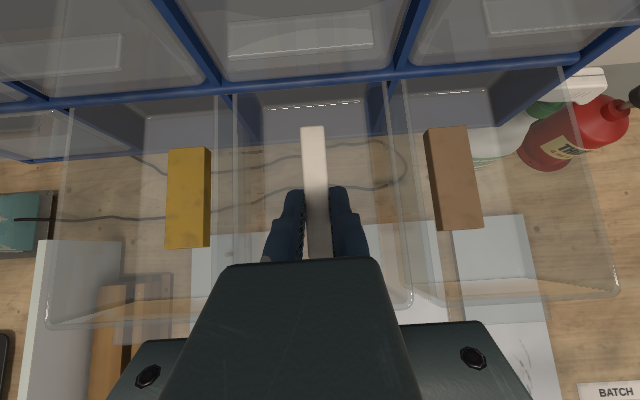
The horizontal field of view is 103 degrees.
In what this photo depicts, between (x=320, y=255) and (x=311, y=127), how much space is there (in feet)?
0.265

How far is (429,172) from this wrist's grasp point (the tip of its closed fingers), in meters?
0.088

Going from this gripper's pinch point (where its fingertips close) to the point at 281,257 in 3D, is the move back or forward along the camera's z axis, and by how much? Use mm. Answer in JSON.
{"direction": "back", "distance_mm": 67}

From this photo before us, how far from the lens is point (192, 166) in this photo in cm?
18.9

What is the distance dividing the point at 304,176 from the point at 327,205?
0.92 inches

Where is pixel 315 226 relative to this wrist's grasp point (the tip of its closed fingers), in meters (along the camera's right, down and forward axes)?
(-0.001, 0.017, -0.009)

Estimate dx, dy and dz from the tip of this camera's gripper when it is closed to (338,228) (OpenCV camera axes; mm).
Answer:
(10, 14, -50)

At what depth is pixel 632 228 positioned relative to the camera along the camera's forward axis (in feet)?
1.621

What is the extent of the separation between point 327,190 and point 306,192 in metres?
0.013

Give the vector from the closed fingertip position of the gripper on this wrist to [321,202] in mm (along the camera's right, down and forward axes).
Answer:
(3, 2, -9)

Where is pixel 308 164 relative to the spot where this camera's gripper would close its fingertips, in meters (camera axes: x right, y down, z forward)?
(-0.005, -0.022, -0.007)

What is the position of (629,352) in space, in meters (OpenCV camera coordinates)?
(0.552, 0.272, 0.456)

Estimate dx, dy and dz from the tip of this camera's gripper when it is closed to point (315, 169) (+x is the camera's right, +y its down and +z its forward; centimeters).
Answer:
(-0.1, -1.9, -0.7)

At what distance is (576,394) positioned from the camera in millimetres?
448

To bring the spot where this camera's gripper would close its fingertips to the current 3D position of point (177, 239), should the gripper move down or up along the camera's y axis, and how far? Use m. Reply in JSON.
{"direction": "down", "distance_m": 0.028}

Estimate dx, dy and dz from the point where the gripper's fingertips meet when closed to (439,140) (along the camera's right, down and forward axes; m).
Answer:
(0.088, -0.043, 0.016)

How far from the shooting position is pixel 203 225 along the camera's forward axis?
7.16 inches

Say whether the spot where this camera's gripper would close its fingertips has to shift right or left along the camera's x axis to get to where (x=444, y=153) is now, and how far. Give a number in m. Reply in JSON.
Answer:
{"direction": "right", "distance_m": 0.091}

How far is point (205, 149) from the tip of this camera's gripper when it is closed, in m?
0.096

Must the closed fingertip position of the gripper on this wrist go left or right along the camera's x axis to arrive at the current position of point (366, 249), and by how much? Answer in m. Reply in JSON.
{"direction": "right", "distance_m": 0.020}
